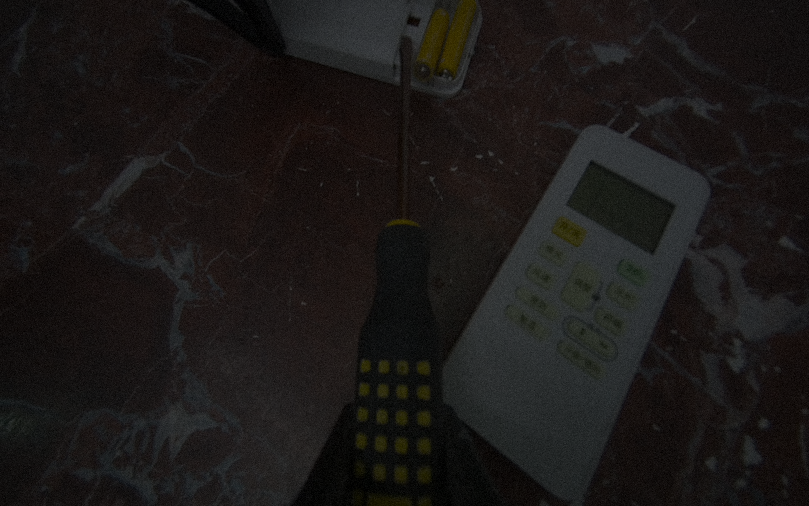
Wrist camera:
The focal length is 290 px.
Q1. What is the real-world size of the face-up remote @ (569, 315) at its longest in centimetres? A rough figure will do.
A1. The actual length of the face-up remote @ (569, 315) is close to 13 centimetres.

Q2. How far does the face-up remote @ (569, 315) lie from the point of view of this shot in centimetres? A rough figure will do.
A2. The camera sees the face-up remote @ (569, 315) at a depth of 10 centimetres.

